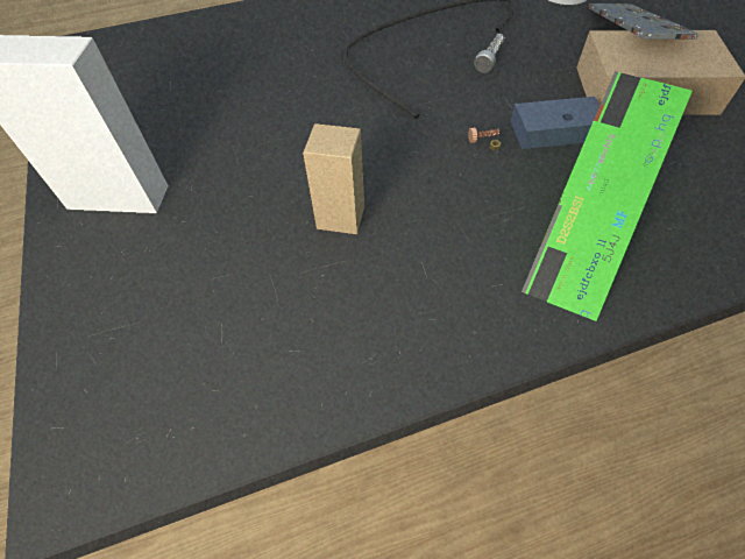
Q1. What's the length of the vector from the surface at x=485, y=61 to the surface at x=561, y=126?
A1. Roughly 13.3 cm.

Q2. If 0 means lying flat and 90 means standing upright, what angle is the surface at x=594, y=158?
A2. Roughly 29 degrees.

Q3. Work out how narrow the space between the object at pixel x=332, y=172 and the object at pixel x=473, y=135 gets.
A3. Roughly 13.4 cm.

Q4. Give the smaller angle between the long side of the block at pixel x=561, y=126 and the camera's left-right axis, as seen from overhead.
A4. Roughly 7 degrees.

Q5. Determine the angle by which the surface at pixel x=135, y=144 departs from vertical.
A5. Roughly 0 degrees.

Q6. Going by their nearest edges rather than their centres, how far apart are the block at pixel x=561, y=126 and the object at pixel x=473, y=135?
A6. Roughly 2.0 cm.

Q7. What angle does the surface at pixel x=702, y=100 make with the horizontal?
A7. Roughly 90 degrees.

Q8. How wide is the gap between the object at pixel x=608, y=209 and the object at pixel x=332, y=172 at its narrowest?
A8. Roughly 14.7 cm.

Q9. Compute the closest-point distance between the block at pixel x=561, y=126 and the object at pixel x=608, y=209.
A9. Roughly 2.2 cm.

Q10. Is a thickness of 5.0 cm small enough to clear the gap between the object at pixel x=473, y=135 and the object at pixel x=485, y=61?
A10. Yes.

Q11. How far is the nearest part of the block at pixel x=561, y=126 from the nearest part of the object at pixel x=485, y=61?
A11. Roughly 8.1 cm.

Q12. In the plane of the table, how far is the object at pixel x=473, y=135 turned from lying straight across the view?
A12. Roughly 10 degrees.

